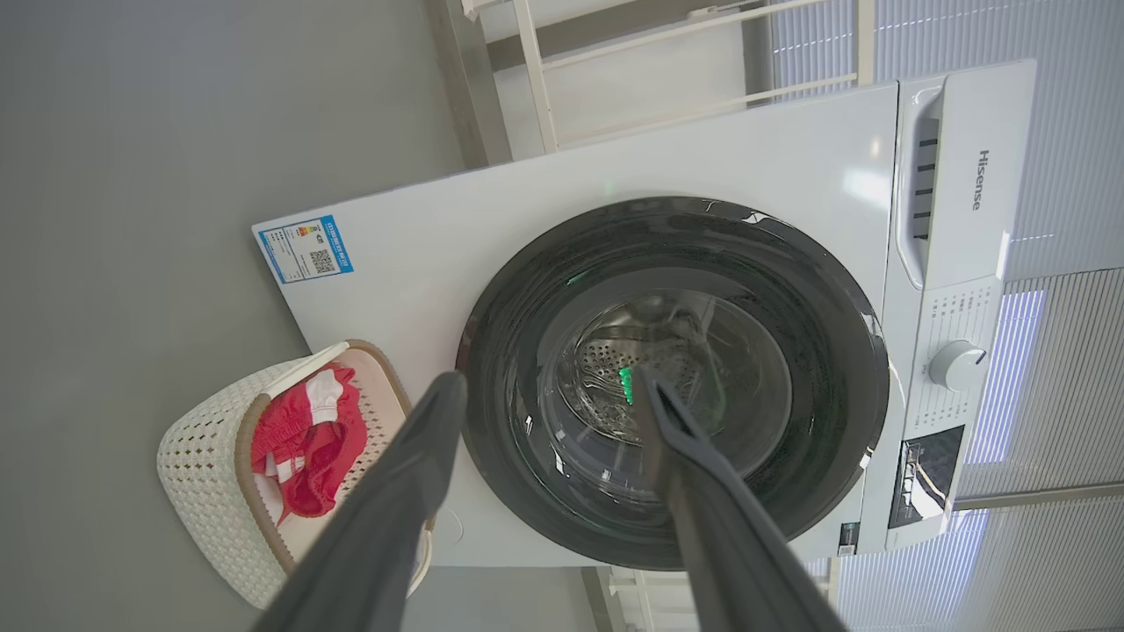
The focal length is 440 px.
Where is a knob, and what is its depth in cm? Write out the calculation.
Pixel: (958, 365)
Edges: (949, 388), (970, 343)
Apparent size = √((970 − 949)² + (388 − 343)²) = 50 px
Real size ≈ 5.0 cm
Depth = focal length × real size / apparent size = 440 × 5.0 / 50 = 44.0 cm
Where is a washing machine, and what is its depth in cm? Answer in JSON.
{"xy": [755, 248], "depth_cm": 39.7}
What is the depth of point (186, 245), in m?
0.440
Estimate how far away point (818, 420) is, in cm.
45.5
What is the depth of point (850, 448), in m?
0.447
